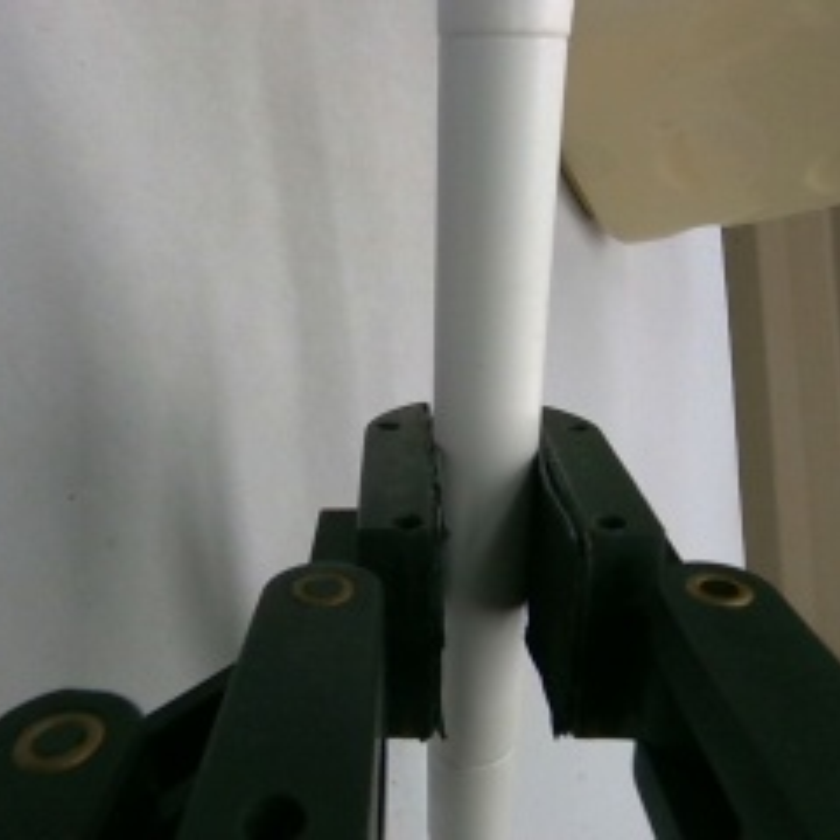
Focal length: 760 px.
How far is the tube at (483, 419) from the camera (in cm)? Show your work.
Real span ≈ 1.2 cm
Edge pixels: (436, 419), (541, 420)
Span in pixels = √((541 − 436)² + (420 − 419)²) = 105 px
Depth = focal length × real span ÷ span in pixels = 760 × 1.2 ÷ 105 = 8.7 cm
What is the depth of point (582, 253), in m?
0.261
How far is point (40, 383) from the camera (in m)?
0.101
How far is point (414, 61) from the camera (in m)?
0.182
